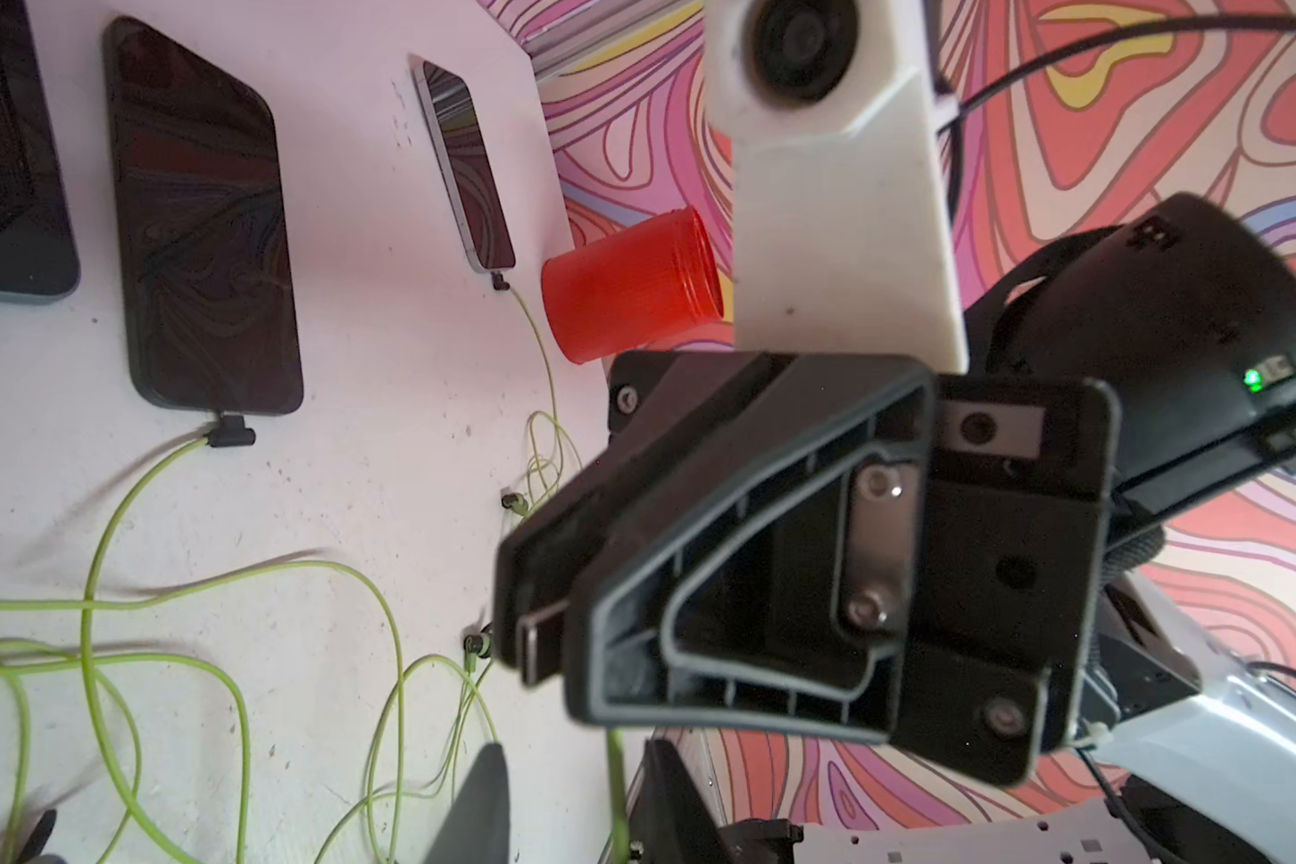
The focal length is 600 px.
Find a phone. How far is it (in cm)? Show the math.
Position in the image: (205, 266)
Endpoints: (184, 48), (219, 411)
Size in pixels = sqrt((219 - 184)^2 + (411 - 48)^2) = 365 px
Actual size: about 15.1 cm
Distance = focal length * actual size / size in pixels = 600 * 15.1 / 365 = 24.8 cm
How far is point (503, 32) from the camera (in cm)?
63.2
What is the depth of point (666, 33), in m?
0.693
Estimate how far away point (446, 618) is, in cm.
34.8
